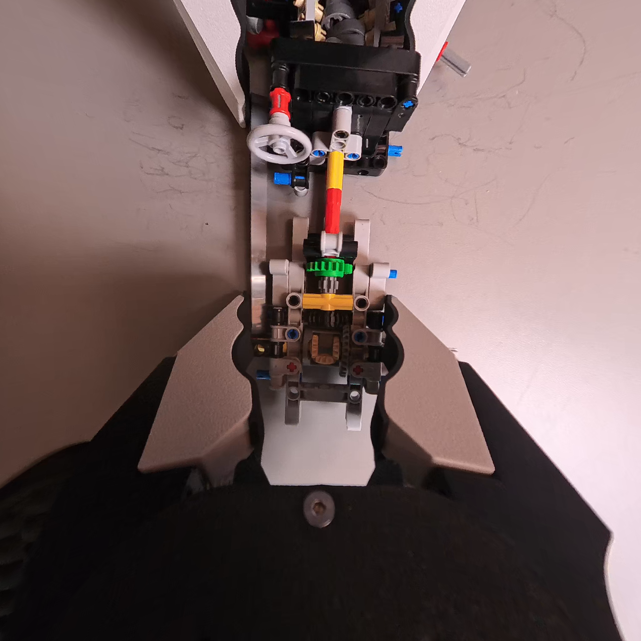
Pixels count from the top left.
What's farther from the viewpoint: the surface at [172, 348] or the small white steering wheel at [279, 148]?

The surface at [172, 348].

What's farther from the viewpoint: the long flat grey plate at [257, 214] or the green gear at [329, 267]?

The long flat grey plate.

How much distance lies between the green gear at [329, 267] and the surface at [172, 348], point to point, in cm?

10.5 centimetres.

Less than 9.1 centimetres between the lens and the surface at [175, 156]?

No.

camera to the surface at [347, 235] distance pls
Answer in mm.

142 millimetres.

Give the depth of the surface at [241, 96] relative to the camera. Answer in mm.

119 millimetres.

